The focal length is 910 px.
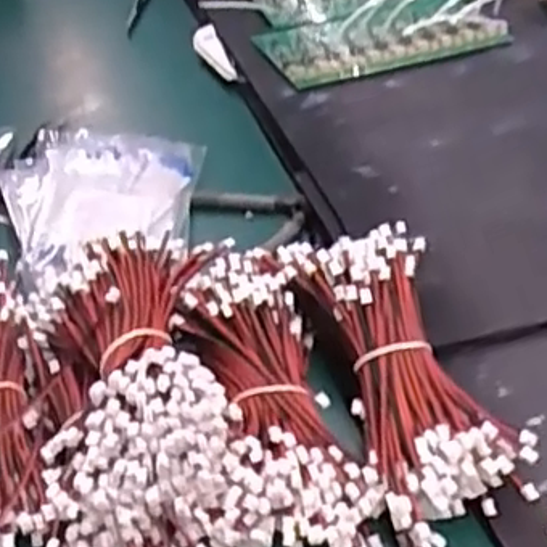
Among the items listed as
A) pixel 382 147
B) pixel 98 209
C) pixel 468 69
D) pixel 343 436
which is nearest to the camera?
pixel 343 436

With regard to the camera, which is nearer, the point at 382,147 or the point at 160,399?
the point at 160,399

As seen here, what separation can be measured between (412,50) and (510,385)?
0.314 meters

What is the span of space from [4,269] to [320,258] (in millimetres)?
193

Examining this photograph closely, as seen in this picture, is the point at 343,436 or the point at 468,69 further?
the point at 468,69

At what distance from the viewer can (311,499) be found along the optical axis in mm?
428

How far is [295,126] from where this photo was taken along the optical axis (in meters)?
0.619

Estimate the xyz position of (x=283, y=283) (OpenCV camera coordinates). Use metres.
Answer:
(0.006, 0.006, 0.494)

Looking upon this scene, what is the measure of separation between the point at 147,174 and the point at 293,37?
18.5 cm

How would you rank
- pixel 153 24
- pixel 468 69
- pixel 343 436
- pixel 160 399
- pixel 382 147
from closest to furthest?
pixel 160 399 → pixel 343 436 → pixel 382 147 → pixel 468 69 → pixel 153 24

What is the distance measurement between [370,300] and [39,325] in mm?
172

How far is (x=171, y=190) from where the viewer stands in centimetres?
59.7

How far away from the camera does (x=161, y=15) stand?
767mm

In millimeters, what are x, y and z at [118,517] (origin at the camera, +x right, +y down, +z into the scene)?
(-68, 107, 401)

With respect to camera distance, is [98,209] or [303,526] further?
[98,209]

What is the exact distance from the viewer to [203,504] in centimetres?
41.8

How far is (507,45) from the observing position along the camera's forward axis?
719mm

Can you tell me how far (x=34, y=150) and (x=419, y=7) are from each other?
317 millimetres

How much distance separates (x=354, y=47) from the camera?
2.300ft

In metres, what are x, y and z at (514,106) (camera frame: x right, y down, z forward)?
(0.172, -0.119, 0.651)

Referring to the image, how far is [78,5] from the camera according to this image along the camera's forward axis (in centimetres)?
80.7

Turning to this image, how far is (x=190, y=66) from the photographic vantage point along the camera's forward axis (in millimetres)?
728

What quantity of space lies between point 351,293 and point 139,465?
0.140 meters
